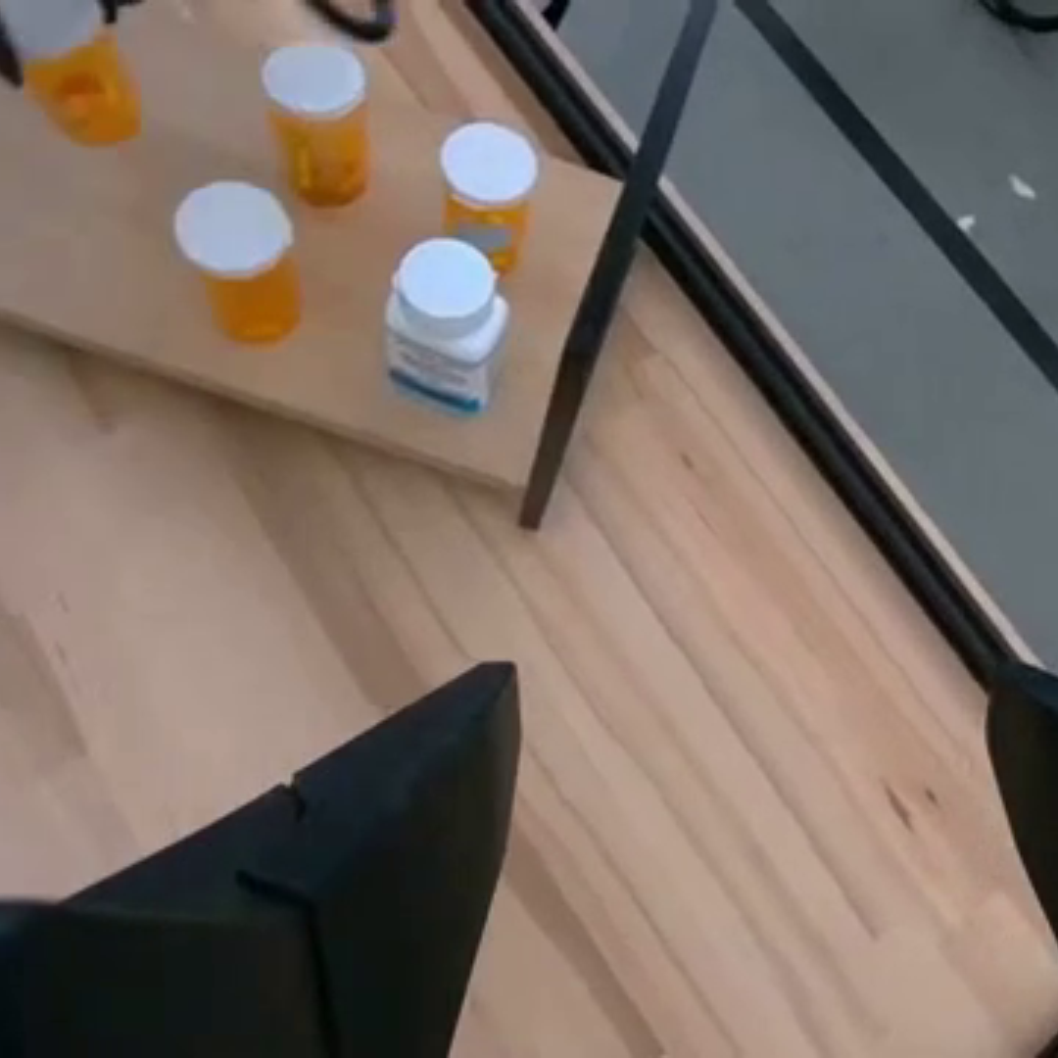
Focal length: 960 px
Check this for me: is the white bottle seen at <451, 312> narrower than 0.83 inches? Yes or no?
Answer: No.
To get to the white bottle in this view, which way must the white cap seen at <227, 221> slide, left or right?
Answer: Right.
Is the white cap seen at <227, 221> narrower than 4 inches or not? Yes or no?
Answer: Yes.
